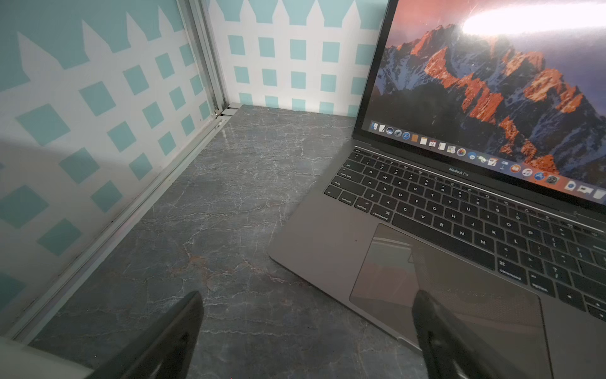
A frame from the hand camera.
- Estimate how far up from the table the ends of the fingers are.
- approximately 8.9cm
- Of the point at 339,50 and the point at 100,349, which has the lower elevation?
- the point at 100,349
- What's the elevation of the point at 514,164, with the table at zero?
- approximately 3.5cm
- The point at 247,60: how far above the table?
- approximately 6.6cm
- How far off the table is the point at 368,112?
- approximately 4.7cm
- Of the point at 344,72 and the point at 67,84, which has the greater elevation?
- the point at 67,84
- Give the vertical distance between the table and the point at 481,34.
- approximately 14.2cm
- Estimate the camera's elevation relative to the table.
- approximately 19.1cm
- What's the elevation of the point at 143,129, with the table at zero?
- approximately 2.6cm
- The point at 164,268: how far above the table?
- approximately 0.0cm
